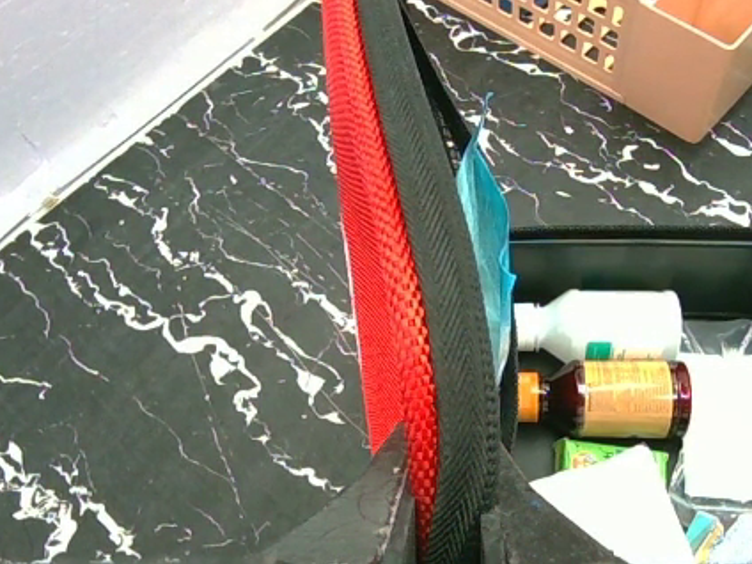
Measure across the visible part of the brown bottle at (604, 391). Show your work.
Physical span ≈ 4.1 cm
Edge pixels: (604, 362), (604, 437)
Span in the image = 437 - 362 = 75 px
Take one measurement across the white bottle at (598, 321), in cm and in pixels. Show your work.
Physical span ≈ 4.0 cm
Edge pixels: (598, 291), (599, 358)
Span in the image = sqrt((599 - 598)^2 + (358 - 291)^2) = 67 px
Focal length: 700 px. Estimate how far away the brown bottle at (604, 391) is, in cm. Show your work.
Distance from the camera = focal length * physical span / span in the image = 700 * 4.1 / 75 = 38.3 cm
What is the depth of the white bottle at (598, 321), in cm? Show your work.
Distance from the camera = focal length * physical span / span in the image = 700 * 4.0 / 67 = 41.8 cm
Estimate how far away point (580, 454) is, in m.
0.388
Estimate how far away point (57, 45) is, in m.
0.481
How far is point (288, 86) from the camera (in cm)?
55.4
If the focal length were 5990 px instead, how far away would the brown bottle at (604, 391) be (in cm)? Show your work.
Distance from the camera = focal length * physical span / span in the image = 5990 * 4.1 / 75 = 327.5 cm
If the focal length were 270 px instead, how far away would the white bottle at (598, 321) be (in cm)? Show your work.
Distance from the camera = focal length * physical span / span in the image = 270 * 4.0 / 67 = 16.1 cm
